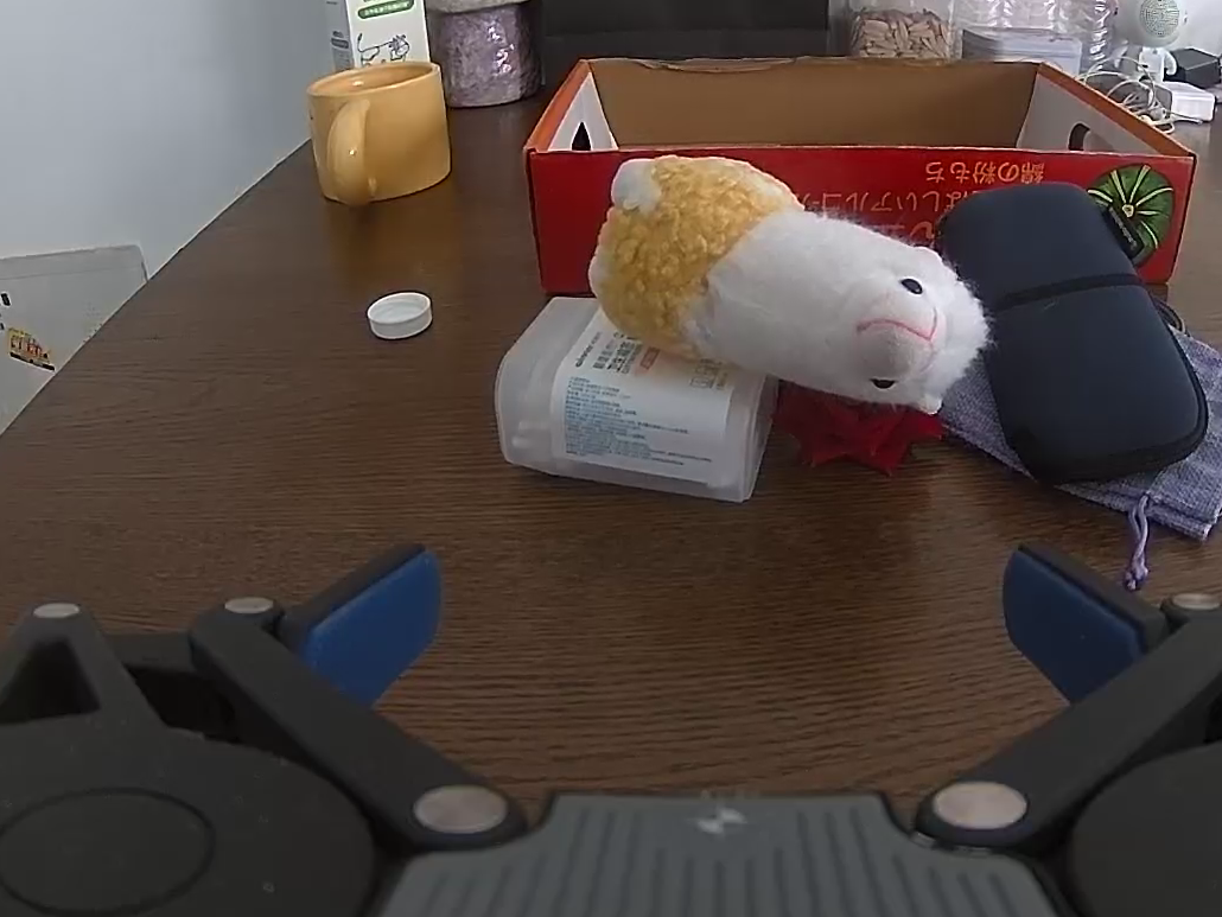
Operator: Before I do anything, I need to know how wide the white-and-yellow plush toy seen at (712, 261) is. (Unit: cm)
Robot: 4.8 centimeters
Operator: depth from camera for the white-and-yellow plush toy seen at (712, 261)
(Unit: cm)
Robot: 24.6 centimeters
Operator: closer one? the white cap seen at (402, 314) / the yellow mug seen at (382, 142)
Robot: the white cap
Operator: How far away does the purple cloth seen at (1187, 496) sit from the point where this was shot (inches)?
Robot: 10.2 inches
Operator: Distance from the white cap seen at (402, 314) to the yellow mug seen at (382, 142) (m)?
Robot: 0.197 meters
